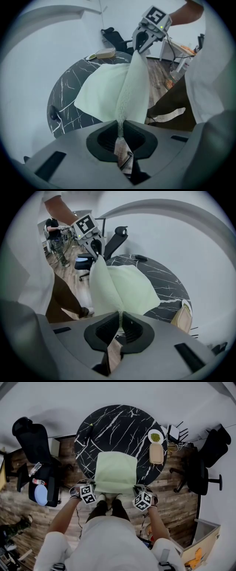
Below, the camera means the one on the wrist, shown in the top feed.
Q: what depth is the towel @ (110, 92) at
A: 21.8 centimeters
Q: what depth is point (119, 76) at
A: 25.4 centimeters
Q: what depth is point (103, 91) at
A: 22.6 centimeters
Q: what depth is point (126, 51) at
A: 98.1 centimeters
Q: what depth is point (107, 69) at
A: 29.6 centimeters
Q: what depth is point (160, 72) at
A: 116.1 centimeters
